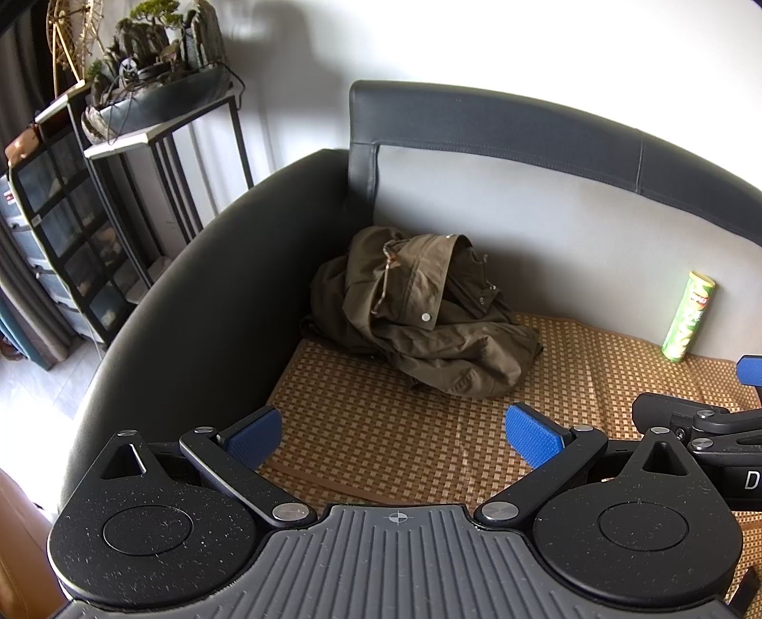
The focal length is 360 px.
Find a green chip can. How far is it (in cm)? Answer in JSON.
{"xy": [691, 302], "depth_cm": 55.7}
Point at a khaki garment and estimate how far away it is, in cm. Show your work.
Position in the image: (419, 302)
Endpoints: (401, 371), (462, 235)
Size in pixels = √((462 − 401)² + (371 − 235)²) = 149 px
True size ≈ 26.1 cm
Distance from the camera = focal length × true size / size in pixels = 360 × 26.1 / 149 = 63.1 cm
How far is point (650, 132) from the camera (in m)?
0.509
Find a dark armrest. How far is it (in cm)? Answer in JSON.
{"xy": [202, 353], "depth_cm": 48.3}
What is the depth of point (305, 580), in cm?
4.2
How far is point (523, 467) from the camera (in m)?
0.484
